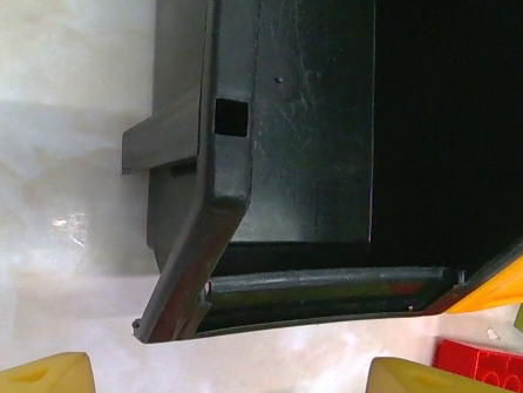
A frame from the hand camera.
Is the pixel column number of the black plastic bin seen at x=355, y=144 higher than that of the image's centre column? yes
Which side border of the image, right or left, has less space between it and the black plastic bin seen at x=355, y=144? right
